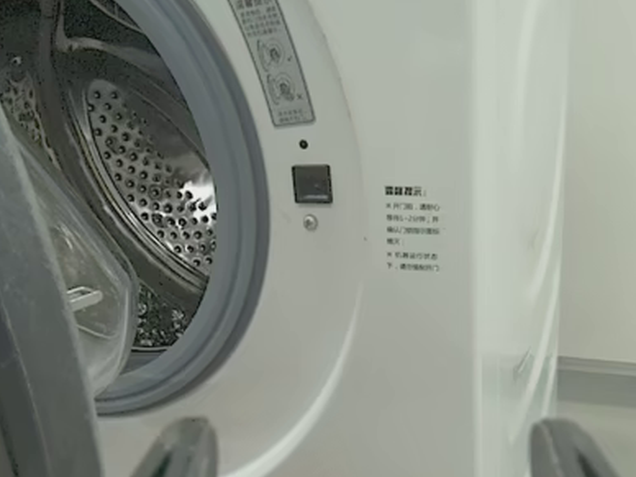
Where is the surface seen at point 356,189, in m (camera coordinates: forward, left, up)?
(0.448, -0.020, 0.024)

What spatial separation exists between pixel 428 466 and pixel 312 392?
0.086m

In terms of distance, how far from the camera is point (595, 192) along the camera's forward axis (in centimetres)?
100.1

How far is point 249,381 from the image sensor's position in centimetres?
51.0

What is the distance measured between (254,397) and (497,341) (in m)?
0.158

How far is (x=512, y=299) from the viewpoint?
1.713ft

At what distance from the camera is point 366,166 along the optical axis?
1.404 feet

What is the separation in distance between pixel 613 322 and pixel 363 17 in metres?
0.740

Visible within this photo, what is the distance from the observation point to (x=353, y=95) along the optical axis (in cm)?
42.2

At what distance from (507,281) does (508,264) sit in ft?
0.048

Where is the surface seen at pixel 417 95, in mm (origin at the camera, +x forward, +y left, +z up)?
(412, -47, 66)

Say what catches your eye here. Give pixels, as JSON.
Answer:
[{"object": "drum", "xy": [145, 164]}]

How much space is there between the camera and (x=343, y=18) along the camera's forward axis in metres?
0.415

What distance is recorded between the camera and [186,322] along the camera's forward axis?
0.535m

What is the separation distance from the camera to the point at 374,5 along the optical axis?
409mm
